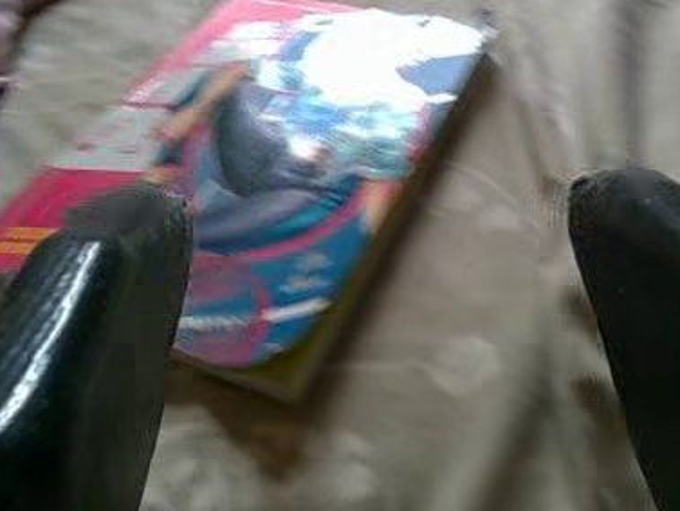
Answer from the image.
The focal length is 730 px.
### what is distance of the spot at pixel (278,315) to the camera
~22.1 centimeters.

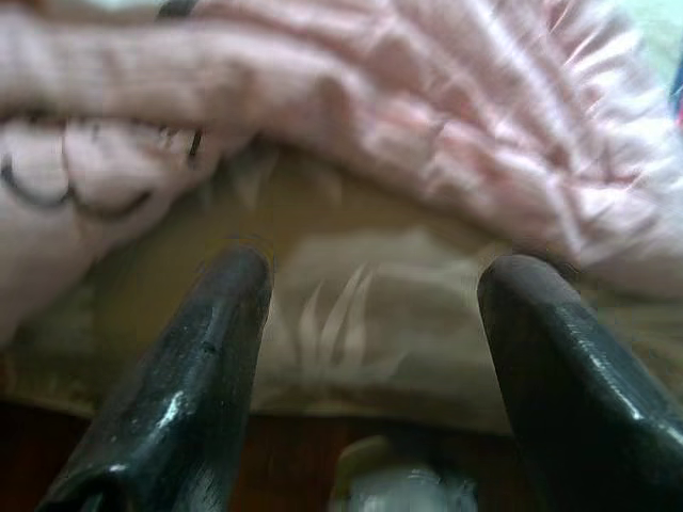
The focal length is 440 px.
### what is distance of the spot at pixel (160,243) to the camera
~18.7 centimeters.

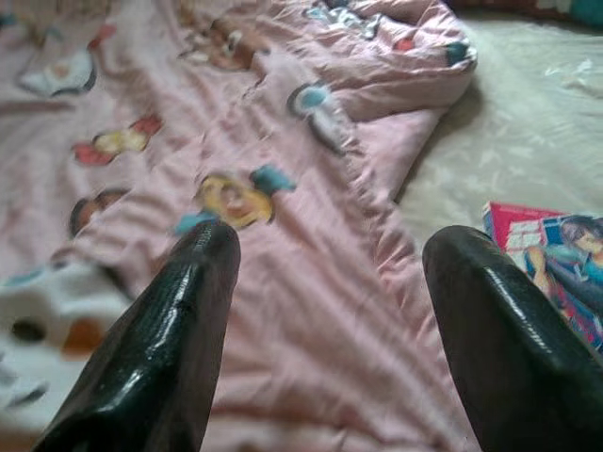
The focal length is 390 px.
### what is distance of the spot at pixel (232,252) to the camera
~9.8 centimeters.

